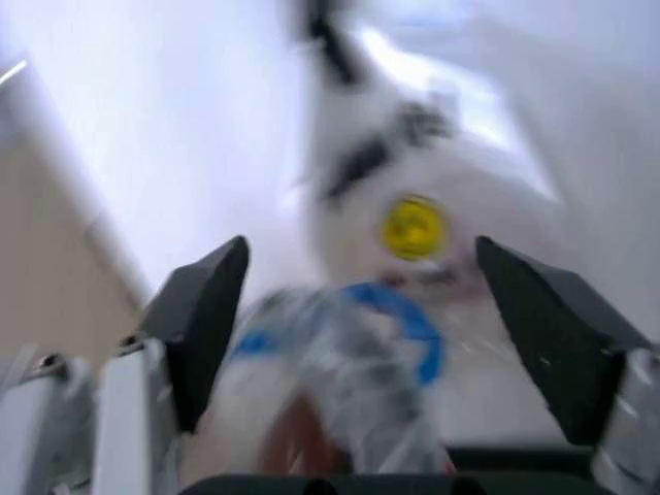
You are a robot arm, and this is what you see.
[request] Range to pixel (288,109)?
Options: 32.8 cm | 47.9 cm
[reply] 47.9 cm
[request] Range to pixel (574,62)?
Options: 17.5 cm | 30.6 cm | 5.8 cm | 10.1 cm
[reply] 30.6 cm
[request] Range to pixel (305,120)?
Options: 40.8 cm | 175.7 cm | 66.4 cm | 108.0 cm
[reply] 40.8 cm
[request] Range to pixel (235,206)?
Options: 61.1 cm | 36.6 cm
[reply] 61.1 cm
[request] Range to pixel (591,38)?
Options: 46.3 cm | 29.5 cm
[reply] 29.5 cm
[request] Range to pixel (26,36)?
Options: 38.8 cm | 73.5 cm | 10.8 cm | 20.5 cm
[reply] 73.5 cm
